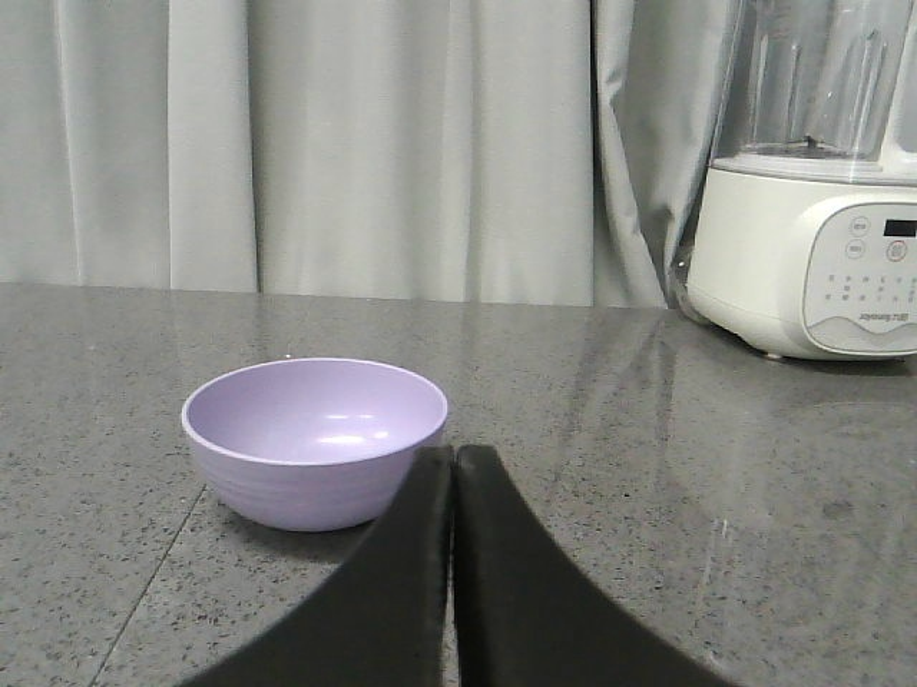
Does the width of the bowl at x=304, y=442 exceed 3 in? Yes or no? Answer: Yes.
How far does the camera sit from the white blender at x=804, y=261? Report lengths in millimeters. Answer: 603 mm.
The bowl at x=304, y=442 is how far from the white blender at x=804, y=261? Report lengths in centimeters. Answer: 44.1 cm.
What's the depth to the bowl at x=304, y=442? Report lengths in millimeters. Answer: 412 mm.
